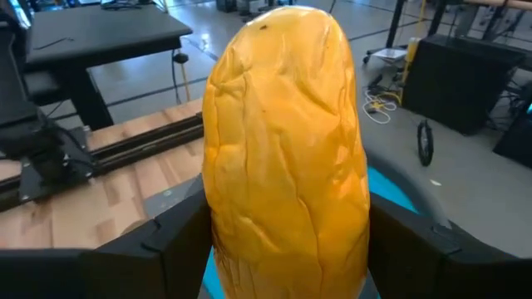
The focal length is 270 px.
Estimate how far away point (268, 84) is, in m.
0.08
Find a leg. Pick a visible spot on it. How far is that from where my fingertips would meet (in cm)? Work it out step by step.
Where the fingertips would meet: at (289, 197), depth ≈ 10.9 cm
Leg: at (76, 81), depth ≈ 79.4 cm
Forward = object depth - fingertip depth = 79.4 - 10.9 = 68.5 cm
Right of the fingertips ≈ -56.3 cm
Down from the fingertips ≈ -22.5 cm
Straight-line distance = sqrt(forward^2 + right^2 + down^2) = sqrt(68.5^2 + (-56.3)^2 + (-22.5)^2) = 91.5 cm
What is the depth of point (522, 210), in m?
1.50
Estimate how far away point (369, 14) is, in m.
4.64
